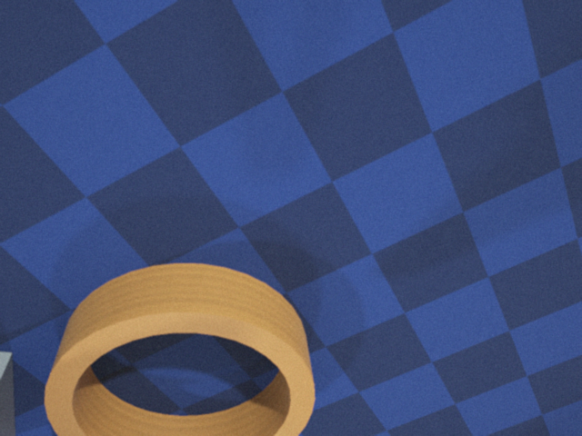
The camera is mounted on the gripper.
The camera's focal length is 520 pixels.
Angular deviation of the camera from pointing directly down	35°
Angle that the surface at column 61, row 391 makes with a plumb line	90°
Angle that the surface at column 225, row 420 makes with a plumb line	0°
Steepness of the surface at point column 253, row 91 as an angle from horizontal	0°
